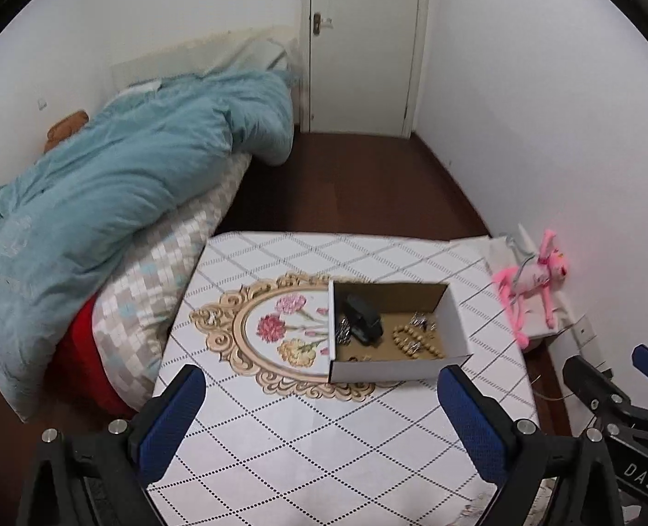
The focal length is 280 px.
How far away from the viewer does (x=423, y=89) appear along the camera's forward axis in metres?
1.862

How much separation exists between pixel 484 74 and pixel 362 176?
98.3 centimetres

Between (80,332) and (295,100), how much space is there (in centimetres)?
222.4

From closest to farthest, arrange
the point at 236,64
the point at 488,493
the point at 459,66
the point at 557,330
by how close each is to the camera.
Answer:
the point at 488,493, the point at 557,330, the point at 459,66, the point at 236,64

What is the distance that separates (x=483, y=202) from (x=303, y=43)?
5.567 ft

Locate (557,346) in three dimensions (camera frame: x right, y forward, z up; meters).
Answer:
(0.828, 0.713, -0.274)

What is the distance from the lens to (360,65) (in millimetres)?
1805

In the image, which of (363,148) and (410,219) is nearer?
(410,219)

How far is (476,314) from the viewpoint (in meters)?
0.438

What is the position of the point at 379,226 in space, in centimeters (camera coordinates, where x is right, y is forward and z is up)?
(26.9, 134.6, 17.9)

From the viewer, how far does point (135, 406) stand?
14.81 inches

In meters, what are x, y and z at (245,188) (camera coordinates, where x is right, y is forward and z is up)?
(-0.452, 1.556, 0.438)

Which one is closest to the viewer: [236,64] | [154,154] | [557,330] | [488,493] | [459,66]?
[488,493]

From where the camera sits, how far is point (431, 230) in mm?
1346

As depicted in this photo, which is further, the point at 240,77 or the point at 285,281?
the point at 240,77

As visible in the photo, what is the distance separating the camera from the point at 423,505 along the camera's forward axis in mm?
231

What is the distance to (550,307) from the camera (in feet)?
2.356

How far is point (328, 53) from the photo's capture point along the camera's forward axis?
1728mm

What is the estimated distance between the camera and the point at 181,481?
23.9 centimetres

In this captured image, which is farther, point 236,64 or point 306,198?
point 236,64

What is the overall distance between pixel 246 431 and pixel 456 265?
1.541 feet

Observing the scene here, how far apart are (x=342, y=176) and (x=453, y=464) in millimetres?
1616

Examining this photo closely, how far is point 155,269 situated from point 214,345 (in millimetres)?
194
